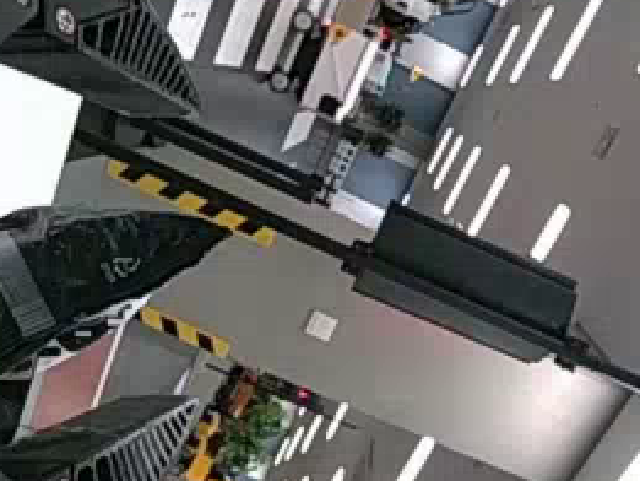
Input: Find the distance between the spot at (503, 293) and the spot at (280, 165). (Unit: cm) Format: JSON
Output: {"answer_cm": 134.7}
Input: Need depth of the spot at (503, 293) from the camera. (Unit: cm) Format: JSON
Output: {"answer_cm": 165.7}
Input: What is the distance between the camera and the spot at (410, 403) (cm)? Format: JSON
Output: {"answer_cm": 246.6}
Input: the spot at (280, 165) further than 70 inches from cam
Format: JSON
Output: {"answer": true}
